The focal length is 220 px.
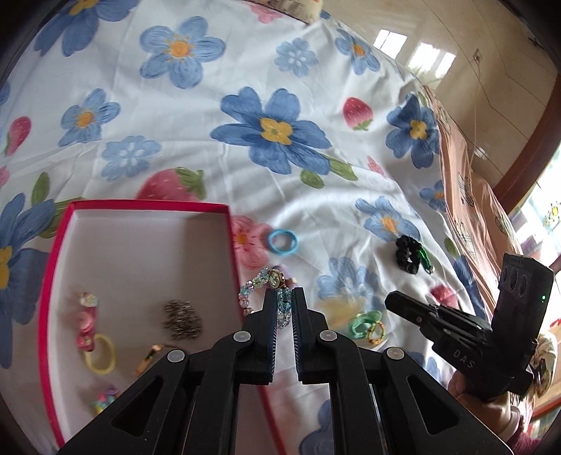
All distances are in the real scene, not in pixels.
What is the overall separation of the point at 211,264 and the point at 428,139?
846 millimetres

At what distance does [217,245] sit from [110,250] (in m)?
0.14

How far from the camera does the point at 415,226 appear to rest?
477 mm

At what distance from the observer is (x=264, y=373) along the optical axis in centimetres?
6.5

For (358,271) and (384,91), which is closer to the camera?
(358,271)

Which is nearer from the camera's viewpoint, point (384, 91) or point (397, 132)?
point (384, 91)

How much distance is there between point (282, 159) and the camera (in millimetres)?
445

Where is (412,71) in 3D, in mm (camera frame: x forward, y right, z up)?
(629, 575, 732)

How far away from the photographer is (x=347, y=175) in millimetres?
504

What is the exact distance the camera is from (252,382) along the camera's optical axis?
6.5 centimetres

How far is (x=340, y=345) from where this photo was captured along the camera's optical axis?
2.82 inches

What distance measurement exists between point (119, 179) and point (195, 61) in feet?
0.96

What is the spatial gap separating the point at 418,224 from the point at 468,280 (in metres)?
0.30

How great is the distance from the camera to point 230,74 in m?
0.39

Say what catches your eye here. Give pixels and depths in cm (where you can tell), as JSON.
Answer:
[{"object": "yellow hair tie", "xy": [102, 354]}, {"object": "gold bangle", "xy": [151, 356]}, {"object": "pastel beaded bracelet", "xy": [261, 280]}, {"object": "grey chain", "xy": [182, 319]}, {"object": "flowered bedspread", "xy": [245, 70], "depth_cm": 39.9}, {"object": "red box", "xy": [147, 205], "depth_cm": 23.6}]

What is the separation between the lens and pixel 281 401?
0.18 meters

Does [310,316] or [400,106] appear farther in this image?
[400,106]

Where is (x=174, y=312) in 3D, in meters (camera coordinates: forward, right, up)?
(0.196, -0.108, -0.075)
